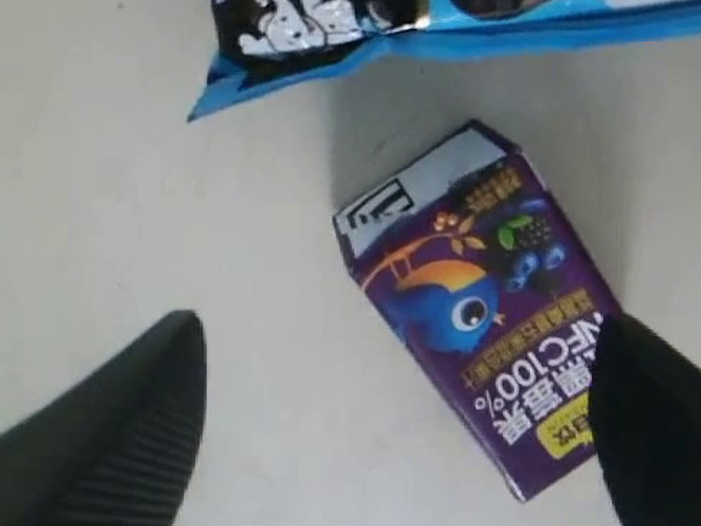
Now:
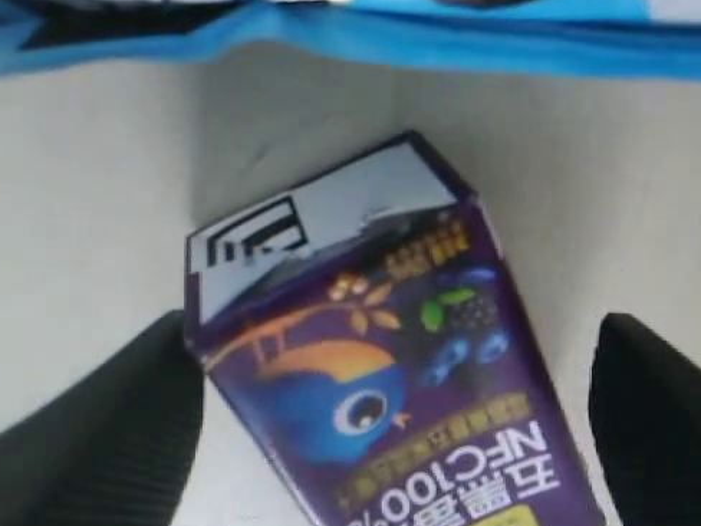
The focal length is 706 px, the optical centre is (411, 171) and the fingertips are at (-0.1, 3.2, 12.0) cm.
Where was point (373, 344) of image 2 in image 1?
[469, 261]
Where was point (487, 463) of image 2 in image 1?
[569, 350]
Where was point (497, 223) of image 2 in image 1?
[541, 169]
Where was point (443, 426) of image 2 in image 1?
[530, 322]
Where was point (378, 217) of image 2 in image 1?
[457, 178]
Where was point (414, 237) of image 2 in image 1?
[482, 181]
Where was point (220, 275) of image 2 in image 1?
[360, 232]
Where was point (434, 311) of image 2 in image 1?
[506, 233]
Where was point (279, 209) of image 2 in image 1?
[391, 187]
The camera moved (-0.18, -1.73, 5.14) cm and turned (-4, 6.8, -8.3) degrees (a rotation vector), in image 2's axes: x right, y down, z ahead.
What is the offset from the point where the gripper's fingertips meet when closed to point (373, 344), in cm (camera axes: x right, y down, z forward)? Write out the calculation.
In image 1: (469, 261)
Lens distortion: small
With the camera's turn undone = (469, 261) rotated by (4, -6.8, 8.3) degrees = (375, 213)
Disparity in y = 213 - 344 = -131 px
Pixels from centre = 213 - 171 = 42 px
Depth = (focal length × move down - pixels from centre × move ahead) / disparity = (706 × (-1.73) - 42 × 5.14) / (-131) = (-1221.38 - 215.88) / (-131) = -1437.26 / (-131) = 11.0 cm
Right of the camera = (x - centre x) × depth / focal length = (373 - 411) × 11.0 / 706 = -0.6 cm
Down from the camera = (y - centre y) × depth / focal length = (344 - 171) × 11.0 / 706 = 2.7 cm
Offset = (right, down, depth) - fingertips = (-0.6, 2.7, 11.0) - (-0.1, 3.2, 12.0) = (-0.5, -0.5, -1.0) cm
Between the fingers? yes
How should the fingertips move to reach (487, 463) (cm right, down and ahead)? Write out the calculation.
In image 1: (569, 350)
Lens distortion: small
With the camera's turn undone = (569, 350) rotated by (4, -6.8, 8.3) degrees = (458, 310)
Disparity in y = 310 - 463 = -153 px
Pixels from centre = 310 - 171 = 139 px
Depth = (focal length × move down - pixels from centre × move ahead) / disparity = (706 × (-1.73) - 139 × 5.14) / (-153) = (-1221.38 - 714.46) / (-153) = -1935.84 / (-153) = 12.7 cm
Right of the camera = (x - centre x) × depth / focal length = (487 - 411) × 12.7 / 706 = 1.4 cm
Down from the camera = (y - centre y) × depth / focal length = (463 - 171) × 12.7 / 706 = 5.3 cm
Offset = (right, down, depth) - fingertips = (1.4, 5.3, 12.7) - (-0.1, 3.2, 12.0) = (1.5, 2.1, 0.7) cm
Between the fingers? no
